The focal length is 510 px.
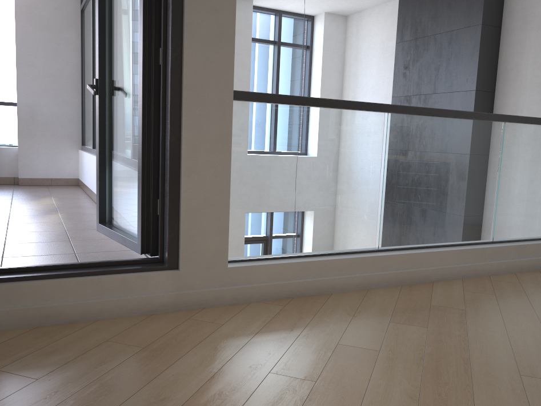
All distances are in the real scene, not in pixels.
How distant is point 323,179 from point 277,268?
57 centimetres

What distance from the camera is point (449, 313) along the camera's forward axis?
263 cm

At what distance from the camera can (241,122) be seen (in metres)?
2.64

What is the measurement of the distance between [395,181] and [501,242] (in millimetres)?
1084

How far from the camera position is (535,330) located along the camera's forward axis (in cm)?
243

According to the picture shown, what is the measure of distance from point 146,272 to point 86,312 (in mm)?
320

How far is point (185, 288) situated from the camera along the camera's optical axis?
8.29 ft

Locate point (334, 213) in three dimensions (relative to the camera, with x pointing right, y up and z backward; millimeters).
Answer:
(375, -62, -2960)

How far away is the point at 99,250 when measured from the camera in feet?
10.8

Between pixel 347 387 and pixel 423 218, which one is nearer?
pixel 347 387

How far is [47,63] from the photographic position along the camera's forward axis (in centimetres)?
679

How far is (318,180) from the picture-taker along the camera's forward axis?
9.46 ft

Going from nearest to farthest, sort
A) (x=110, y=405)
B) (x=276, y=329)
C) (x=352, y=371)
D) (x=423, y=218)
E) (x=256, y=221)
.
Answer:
(x=110, y=405), (x=352, y=371), (x=276, y=329), (x=256, y=221), (x=423, y=218)

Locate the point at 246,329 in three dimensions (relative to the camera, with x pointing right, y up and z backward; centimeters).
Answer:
(-11, -58, -230)

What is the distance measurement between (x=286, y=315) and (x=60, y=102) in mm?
5637

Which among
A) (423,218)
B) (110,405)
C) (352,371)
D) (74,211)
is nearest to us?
(110,405)

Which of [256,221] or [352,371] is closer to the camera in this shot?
[352,371]

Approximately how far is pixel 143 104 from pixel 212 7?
22.6 inches

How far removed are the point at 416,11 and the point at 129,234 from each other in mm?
5402

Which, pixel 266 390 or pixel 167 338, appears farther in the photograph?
pixel 167 338

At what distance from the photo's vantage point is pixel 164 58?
8.03 feet

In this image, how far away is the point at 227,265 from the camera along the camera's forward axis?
2.61 m

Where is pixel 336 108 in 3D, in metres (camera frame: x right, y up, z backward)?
(0.38, 0.53, -2.87)
